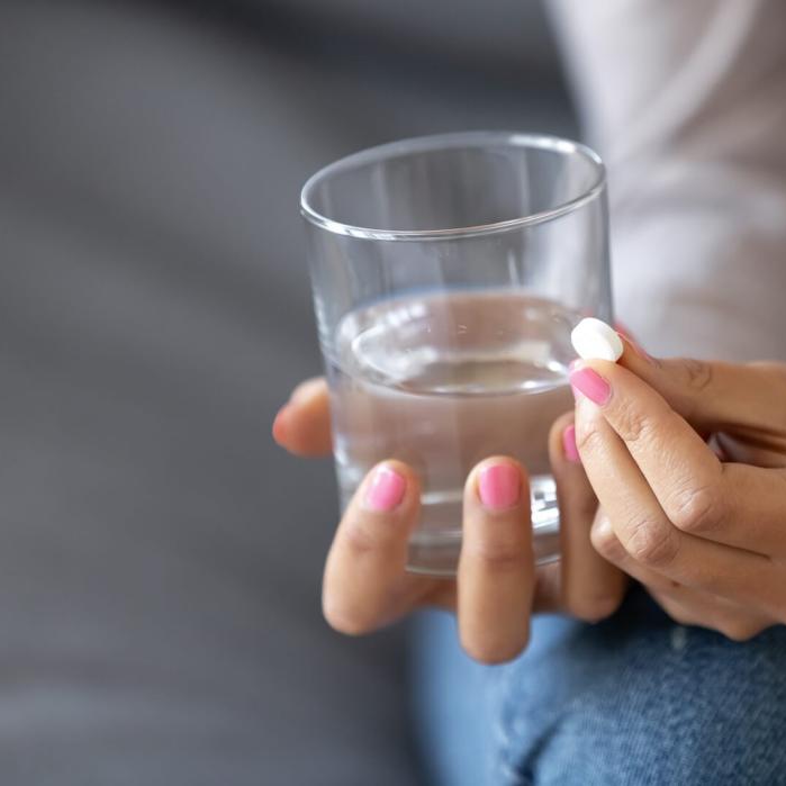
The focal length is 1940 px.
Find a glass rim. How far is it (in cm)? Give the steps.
Location: (455, 143)
Edges: (299, 198), (604, 168)
Size in pixels = sqrt((604 - 299)**2 + (198 - 168)**2) = 306 px
Physical size ~ 7.5 cm
Distance = focal length * physical size / size in pixels = 1940 * 7.5 / 306 = 47.5 cm
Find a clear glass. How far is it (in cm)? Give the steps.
Location: (455, 309)
Edges: (431, 572), (472, 133)
Size in pixels = sqrt((472 - 431)**2 + (572 - 133)**2) = 441 px
Physical size ~ 10.3 cm
Distance = focal length * physical size / size in pixels = 1940 * 10.3 / 441 = 45.3 cm
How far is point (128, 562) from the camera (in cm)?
67.8
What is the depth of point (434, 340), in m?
0.450
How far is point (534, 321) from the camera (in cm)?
46.2
